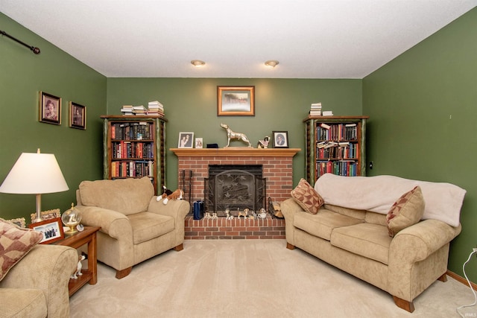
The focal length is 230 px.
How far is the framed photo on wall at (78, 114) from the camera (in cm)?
305.1
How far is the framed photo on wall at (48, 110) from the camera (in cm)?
260.2
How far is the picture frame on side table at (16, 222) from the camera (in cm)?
190.5
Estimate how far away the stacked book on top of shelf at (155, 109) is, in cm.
349.8
